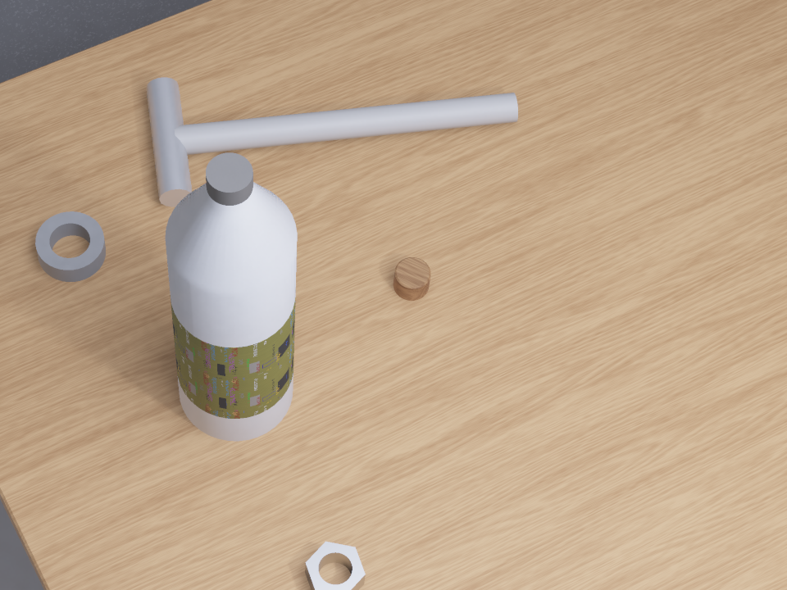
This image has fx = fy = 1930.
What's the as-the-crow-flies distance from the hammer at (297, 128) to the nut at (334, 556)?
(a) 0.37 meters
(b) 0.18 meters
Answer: a
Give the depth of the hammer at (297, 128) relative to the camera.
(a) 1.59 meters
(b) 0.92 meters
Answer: a
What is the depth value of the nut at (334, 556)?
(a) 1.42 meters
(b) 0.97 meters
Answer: a
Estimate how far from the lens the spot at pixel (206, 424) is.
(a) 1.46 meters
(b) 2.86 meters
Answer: a
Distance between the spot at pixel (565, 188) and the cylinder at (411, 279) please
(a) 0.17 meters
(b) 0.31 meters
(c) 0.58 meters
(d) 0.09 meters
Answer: a
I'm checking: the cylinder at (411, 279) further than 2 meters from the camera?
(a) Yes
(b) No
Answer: b
